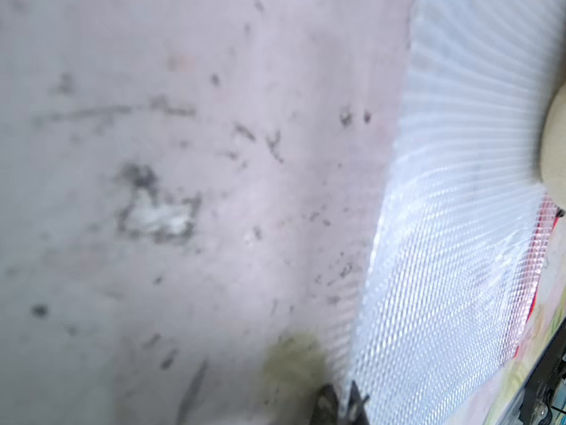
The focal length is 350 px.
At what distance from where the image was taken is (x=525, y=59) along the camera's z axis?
10.1 cm

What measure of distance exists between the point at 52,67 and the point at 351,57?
0.142ft

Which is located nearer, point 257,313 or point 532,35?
point 257,313

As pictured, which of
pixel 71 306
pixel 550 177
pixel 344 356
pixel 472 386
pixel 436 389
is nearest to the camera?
pixel 71 306

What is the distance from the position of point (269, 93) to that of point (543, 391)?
14.75 inches

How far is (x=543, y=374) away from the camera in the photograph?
277 mm

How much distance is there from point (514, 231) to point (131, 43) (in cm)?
15.8

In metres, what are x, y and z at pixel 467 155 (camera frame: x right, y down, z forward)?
(0.055, -0.016, 0.096)

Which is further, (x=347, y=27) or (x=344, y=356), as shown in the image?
(x=344, y=356)

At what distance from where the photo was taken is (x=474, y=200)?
0.357ft

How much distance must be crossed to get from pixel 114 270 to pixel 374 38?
0.056 metres

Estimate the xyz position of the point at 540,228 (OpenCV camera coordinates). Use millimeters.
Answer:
(139, 8, 166)

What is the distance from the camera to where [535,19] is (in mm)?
97

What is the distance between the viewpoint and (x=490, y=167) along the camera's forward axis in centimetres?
10.8

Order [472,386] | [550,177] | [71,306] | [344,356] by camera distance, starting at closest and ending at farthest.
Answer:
[71,306] → [344,356] → [550,177] → [472,386]

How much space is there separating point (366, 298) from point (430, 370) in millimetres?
66

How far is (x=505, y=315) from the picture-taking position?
6.85 inches

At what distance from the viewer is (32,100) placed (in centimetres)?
4.3

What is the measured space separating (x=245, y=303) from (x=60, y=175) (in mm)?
35

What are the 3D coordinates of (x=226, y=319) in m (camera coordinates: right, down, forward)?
(-0.010, 0.018, 0.066)

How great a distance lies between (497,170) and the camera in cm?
11.3

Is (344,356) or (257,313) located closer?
(257,313)

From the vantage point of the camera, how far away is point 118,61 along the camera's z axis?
0.046 meters
